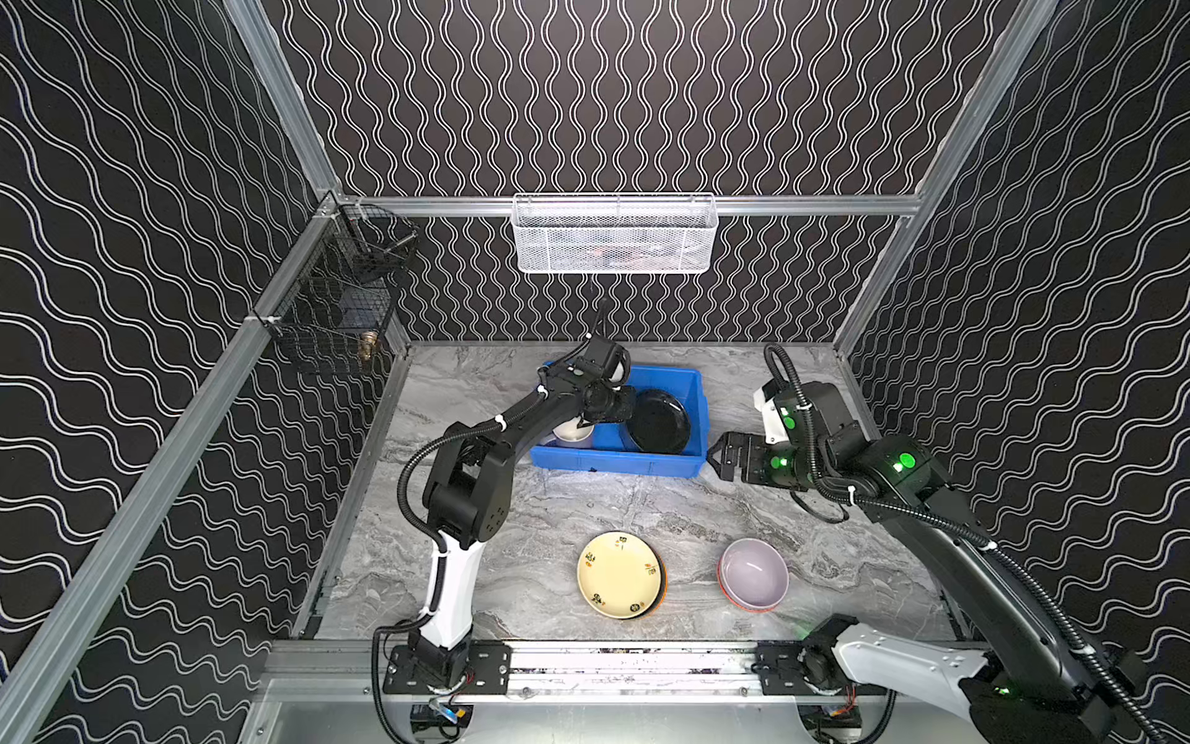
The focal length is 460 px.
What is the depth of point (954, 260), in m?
0.88
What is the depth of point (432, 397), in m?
1.13
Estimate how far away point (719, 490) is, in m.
0.96
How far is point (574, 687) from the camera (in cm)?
74.6
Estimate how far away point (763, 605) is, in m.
0.76
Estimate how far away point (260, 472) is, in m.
0.75
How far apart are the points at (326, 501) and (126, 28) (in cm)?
75.3
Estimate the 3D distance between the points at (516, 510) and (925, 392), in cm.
86.9
